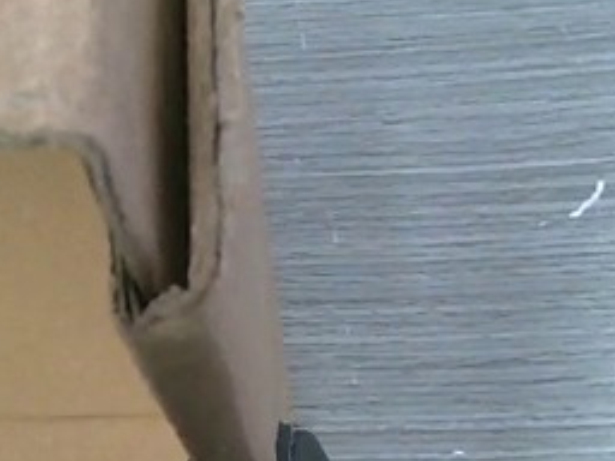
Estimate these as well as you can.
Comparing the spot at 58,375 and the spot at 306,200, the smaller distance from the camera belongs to the spot at 58,375.
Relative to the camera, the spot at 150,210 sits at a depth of 7.4 centimetres.
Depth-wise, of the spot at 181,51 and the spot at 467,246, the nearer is the spot at 181,51.
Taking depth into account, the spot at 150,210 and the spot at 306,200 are 17.4 centimetres apart.
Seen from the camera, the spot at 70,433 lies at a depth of 23.0 centimetres.
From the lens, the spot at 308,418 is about 23.0 centimetres away.
